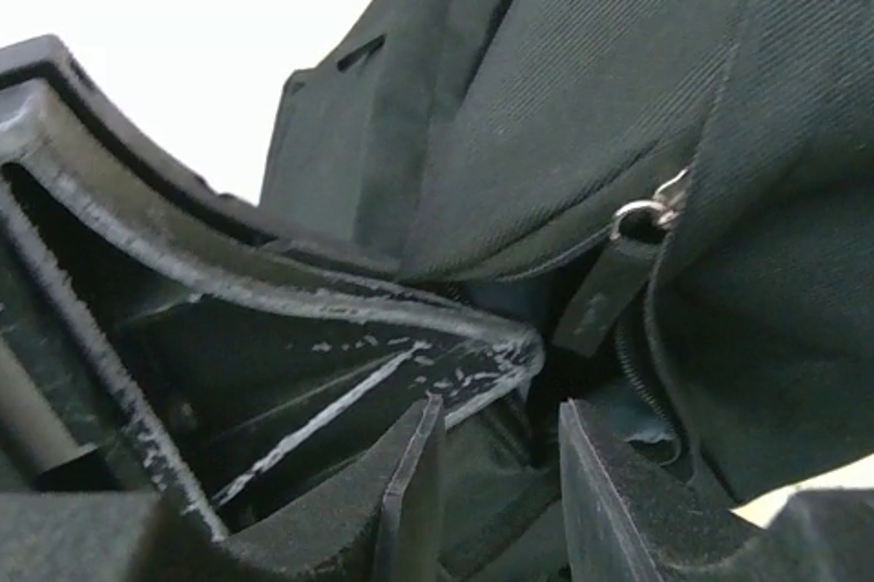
Question: Does the end effector have to travel left to line up with the metal zipper slider seen at (615, 281)? Answer yes or no.
Answer: No.

Question: How far in front of the end effector tip, along its axis, is the metal zipper slider seen at (615, 281) in cm? Tell me briefly.
Answer: Looks like 2 centimeters.

Question: Looking down from my wrist, is the bag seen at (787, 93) off to my left? Answer yes or no.
Answer: No.

Question: What advance is still needed to bring the fingertips level with the bag in cm? Tell me briefly.
Answer: Looks like 3 centimeters.

